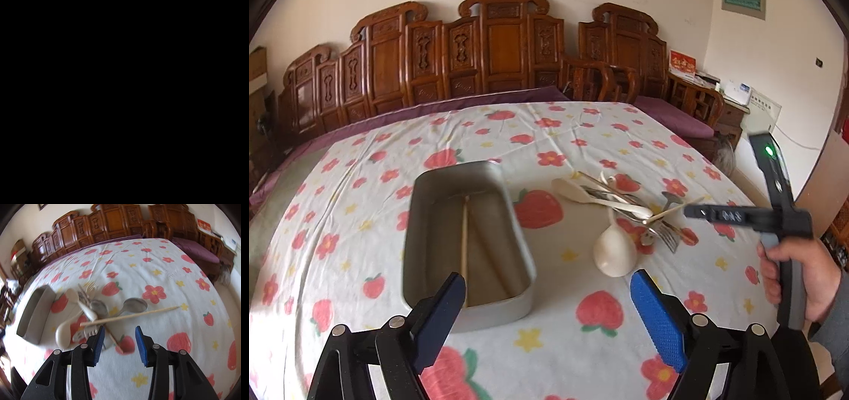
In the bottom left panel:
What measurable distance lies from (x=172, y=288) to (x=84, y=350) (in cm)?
21.8

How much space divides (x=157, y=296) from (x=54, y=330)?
26.7cm

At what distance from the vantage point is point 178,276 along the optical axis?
0.22 meters

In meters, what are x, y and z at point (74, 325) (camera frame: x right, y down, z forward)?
(-0.103, 0.045, 0.190)

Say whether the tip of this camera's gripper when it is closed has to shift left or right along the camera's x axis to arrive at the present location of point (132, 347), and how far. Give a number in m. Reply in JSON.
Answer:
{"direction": "right", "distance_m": 0.021}

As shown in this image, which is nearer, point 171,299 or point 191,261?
point 171,299

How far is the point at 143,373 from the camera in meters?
0.11

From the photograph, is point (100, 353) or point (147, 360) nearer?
point (147, 360)

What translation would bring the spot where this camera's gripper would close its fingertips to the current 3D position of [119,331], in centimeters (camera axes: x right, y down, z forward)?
(-0.1, 1.0, 3.6)

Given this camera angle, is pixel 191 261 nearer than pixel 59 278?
Yes

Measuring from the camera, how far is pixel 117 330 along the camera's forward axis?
0.546 ft

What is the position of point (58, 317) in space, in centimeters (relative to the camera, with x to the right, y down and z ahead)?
(-17.1, 3.3, 21.5)

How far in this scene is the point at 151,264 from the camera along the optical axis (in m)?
0.27

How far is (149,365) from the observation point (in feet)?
0.21

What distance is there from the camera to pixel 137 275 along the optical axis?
246mm

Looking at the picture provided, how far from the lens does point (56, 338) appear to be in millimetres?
157

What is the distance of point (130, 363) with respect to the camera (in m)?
0.13

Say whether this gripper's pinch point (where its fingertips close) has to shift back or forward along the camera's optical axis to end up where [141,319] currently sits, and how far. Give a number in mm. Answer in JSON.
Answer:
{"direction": "forward", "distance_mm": 41}

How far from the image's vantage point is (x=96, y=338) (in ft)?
0.30

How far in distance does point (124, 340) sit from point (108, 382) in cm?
8.2

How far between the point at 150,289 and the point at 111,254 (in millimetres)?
272

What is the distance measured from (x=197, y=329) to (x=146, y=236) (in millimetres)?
969

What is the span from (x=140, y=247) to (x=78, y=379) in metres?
0.48

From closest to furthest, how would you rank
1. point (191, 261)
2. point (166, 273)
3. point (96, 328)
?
point (96, 328), point (166, 273), point (191, 261)

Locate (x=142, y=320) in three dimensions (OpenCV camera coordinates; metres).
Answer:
(0.041, 0.027, 0.169)

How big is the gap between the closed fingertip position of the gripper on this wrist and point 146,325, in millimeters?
57

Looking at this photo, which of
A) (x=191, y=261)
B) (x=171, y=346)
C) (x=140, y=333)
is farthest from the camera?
(x=191, y=261)
